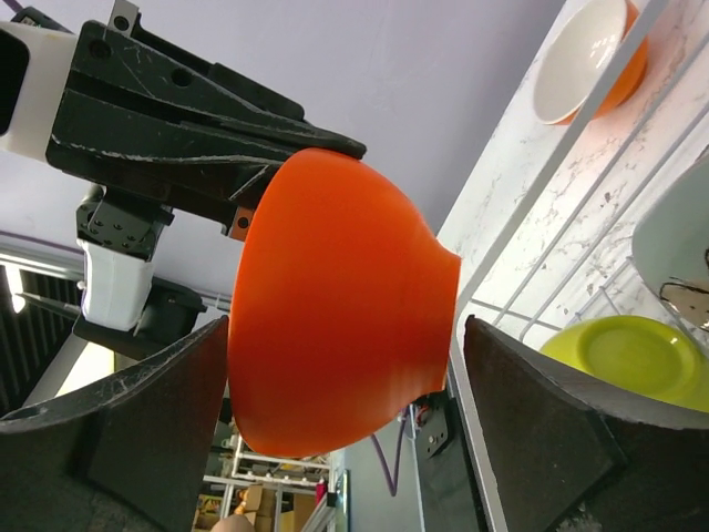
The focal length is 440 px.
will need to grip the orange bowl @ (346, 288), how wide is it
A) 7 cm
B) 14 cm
A
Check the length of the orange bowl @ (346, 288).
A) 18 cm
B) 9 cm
B
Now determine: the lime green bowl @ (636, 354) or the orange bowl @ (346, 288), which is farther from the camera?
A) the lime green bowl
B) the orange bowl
A
